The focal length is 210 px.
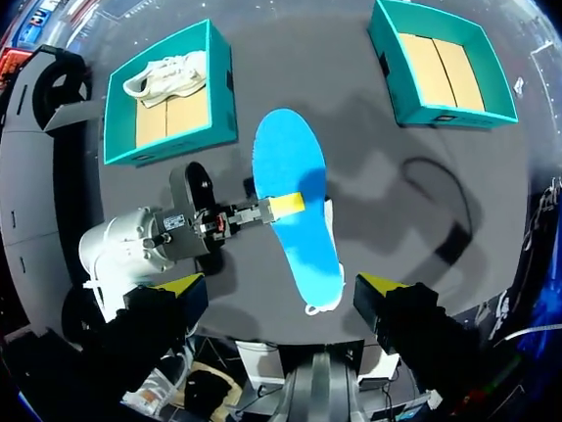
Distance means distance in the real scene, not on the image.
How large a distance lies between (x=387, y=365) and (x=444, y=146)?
1062 mm

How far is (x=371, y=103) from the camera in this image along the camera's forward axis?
41.7 centimetres

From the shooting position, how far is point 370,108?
1.379ft

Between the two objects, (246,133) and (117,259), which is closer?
(117,259)

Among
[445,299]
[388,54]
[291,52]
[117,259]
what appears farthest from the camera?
[445,299]

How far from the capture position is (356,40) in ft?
1.264

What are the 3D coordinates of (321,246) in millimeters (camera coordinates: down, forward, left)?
(43, 249, -50)

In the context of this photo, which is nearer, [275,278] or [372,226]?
[372,226]

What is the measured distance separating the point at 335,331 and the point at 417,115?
0.605 metres

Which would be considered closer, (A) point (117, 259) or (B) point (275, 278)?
(A) point (117, 259)

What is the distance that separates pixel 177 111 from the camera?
19.40 inches

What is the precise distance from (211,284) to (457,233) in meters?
0.733

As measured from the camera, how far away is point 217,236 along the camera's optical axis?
22.6 centimetres

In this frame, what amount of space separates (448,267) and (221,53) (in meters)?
0.850

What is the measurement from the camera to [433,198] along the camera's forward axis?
0.429 meters

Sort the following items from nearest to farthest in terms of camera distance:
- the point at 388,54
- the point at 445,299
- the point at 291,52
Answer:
1. the point at 388,54
2. the point at 291,52
3. the point at 445,299

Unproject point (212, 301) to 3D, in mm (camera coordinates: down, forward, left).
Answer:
(281, 578, 210)

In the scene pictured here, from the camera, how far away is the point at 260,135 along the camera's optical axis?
245mm

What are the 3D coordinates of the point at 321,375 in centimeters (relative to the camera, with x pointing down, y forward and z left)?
(69.8, 66.2, -17.1)

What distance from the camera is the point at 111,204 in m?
0.602

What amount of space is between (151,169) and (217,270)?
36.8cm

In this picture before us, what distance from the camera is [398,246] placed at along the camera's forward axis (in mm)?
464

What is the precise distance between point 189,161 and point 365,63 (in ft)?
1.762
